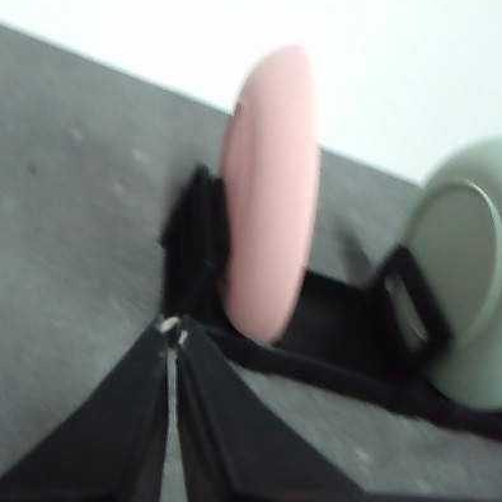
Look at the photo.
[request] Is a pink plate visible?
[reply] Yes.
